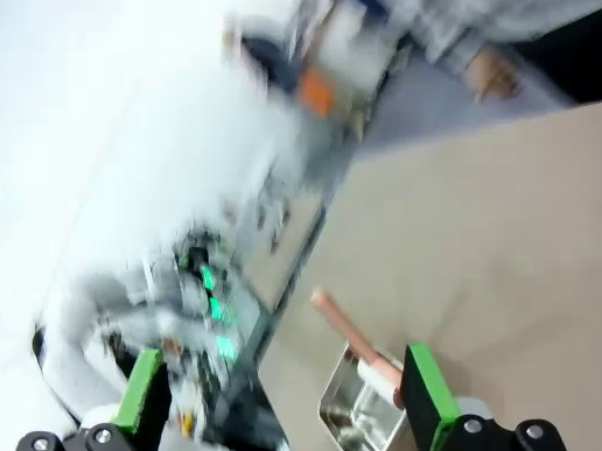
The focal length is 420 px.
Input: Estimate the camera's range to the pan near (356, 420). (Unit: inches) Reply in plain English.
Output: Along the camera's viewing axis, the pan near (356, 420) is 21.2 inches out.
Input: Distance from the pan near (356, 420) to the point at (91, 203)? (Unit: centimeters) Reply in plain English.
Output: The direct distance between the point at (91, 203) and the pan near (356, 420) works out to 432.0 centimeters.
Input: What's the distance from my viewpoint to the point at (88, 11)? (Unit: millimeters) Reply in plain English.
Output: From the viewpoint of this photo, the point at (88, 11) is 3747 millimeters away.
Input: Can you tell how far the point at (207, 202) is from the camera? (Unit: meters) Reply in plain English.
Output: Along the camera's viewing axis, the point at (207, 202) is 4.488 meters out.
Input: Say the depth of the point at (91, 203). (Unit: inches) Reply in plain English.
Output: The camera is separated from the point at (91, 203) by 163.3 inches.
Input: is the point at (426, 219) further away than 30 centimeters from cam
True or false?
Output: true
